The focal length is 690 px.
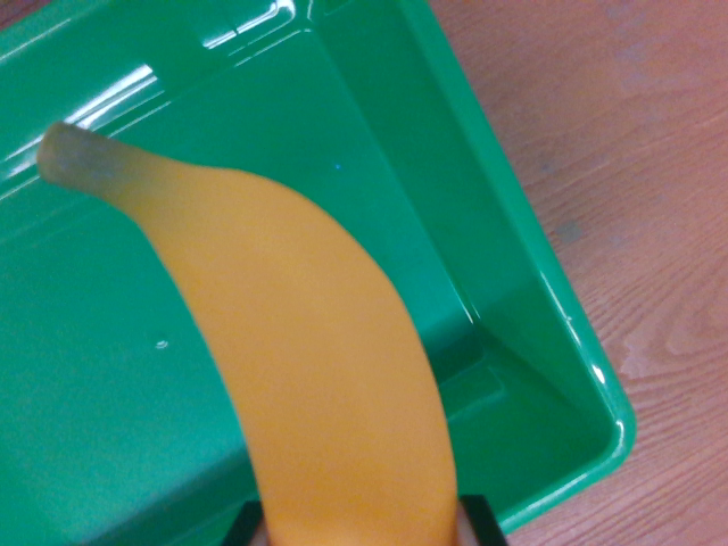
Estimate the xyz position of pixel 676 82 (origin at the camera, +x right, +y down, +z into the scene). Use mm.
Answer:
(192, -124, 438)

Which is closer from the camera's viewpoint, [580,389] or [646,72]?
[580,389]

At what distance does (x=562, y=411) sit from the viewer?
14.52 inches

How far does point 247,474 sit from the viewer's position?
433 millimetres

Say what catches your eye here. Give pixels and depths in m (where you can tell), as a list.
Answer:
- banana (330, 364)
- stubby grey-brown stem (74, 157)
- green plastic bin (535, 284): 0.317 m
- reddish-brown wood-grain table (648, 171): 0.446 m

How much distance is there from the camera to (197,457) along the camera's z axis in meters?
0.429

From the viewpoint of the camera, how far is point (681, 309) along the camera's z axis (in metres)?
0.465

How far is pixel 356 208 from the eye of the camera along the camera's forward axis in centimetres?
41.8

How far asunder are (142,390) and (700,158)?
37.7 centimetres

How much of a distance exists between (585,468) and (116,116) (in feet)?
1.012

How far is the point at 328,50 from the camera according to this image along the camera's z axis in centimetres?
39.9

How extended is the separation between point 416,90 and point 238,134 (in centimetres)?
12.7

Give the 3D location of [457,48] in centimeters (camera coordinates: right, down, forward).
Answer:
(5.3, -14.0, 41.9)

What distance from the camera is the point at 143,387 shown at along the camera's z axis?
1.372 ft

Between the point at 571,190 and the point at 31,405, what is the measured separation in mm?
353

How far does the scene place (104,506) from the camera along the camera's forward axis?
1.402 ft

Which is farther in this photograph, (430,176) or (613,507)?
(613,507)

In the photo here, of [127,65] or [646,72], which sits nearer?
[127,65]
